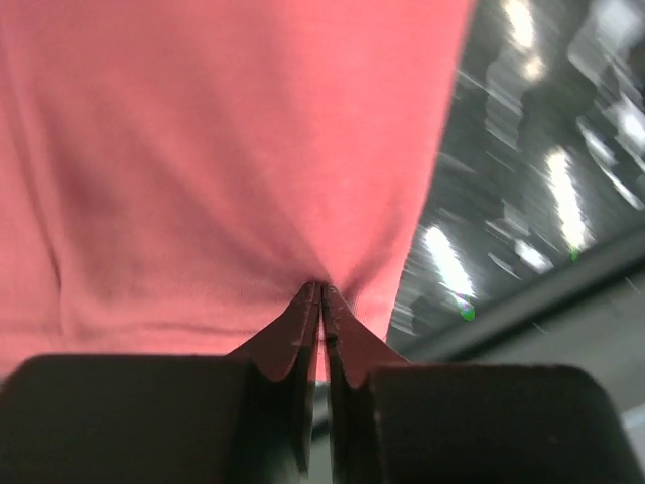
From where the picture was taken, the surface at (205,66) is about 10.3 cm away.
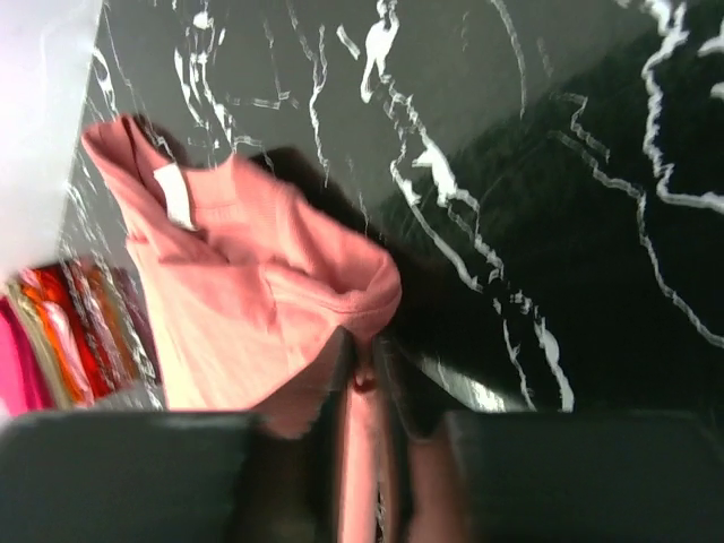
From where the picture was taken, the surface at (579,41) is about 8.6 cm away.
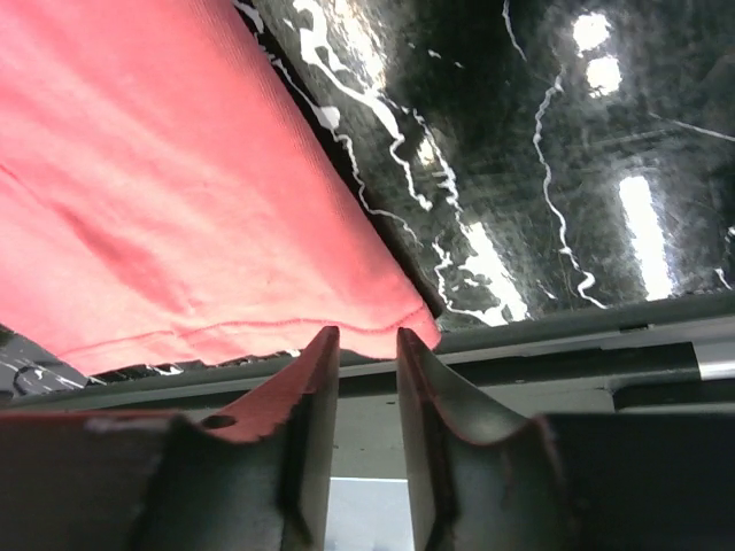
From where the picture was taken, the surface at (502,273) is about 15.5 cm away.
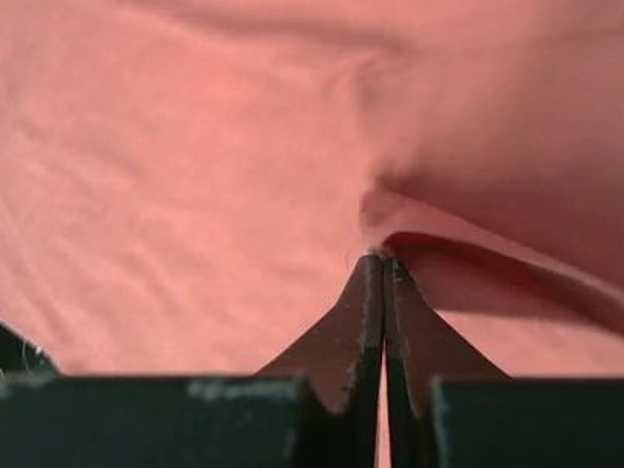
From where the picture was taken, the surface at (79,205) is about 30.2 cm away.
